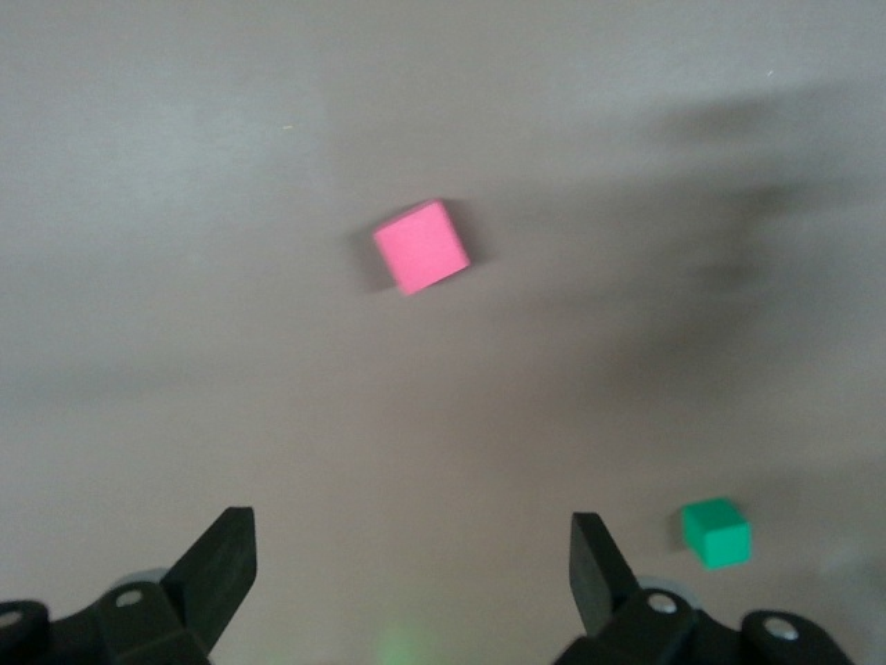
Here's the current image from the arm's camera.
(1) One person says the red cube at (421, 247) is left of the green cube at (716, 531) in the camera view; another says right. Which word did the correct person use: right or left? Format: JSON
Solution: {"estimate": "left"}
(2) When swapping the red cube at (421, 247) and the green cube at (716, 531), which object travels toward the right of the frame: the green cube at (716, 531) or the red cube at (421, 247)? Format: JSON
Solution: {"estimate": "the red cube"}
